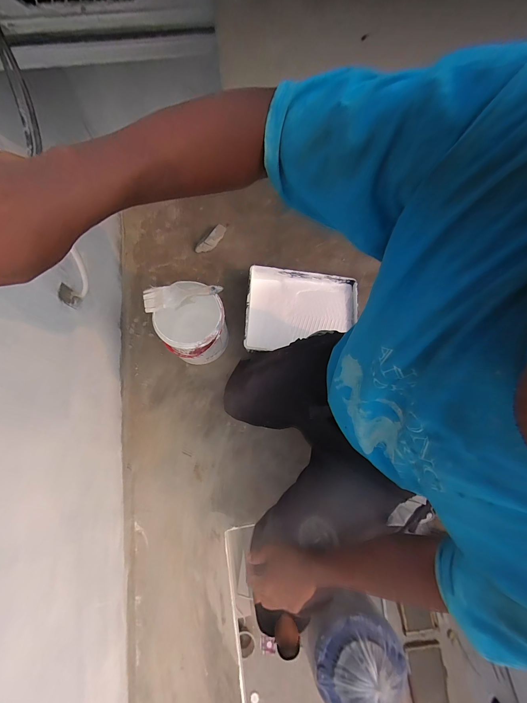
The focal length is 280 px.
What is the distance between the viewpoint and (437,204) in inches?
7.55

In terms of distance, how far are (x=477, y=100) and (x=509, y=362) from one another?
158 millimetres

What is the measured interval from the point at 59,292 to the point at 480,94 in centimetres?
70.4

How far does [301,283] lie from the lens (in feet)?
2.993

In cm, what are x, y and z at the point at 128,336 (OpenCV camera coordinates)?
(-41.6, -4.5, 86.6)

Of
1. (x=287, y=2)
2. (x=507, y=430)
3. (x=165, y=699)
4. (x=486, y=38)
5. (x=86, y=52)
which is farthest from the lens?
(x=165, y=699)

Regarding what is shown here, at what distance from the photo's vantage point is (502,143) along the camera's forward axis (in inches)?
6.36

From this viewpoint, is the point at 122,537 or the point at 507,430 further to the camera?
the point at 122,537

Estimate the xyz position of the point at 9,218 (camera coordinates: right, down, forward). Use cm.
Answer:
(-18.0, -9.4, 20.0)

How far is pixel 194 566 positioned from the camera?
69.7cm

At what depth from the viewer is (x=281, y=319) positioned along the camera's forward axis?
34.25 inches

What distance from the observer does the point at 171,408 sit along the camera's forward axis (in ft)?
2.667

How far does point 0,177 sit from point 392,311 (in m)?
0.308

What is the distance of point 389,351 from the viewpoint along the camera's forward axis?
26.3cm

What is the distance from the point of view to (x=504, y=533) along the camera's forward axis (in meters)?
0.211

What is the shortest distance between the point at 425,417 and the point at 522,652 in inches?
9.13

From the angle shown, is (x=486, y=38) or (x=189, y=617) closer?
(x=486, y=38)

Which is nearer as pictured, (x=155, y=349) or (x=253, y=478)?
(x=253, y=478)

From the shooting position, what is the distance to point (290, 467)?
79.2 cm

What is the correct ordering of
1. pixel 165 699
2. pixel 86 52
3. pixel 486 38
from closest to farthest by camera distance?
pixel 486 38
pixel 86 52
pixel 165 699

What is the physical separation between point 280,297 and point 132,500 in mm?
706

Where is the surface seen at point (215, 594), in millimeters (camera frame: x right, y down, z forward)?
(-118, 594, 688)

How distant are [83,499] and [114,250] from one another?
27.52 inches
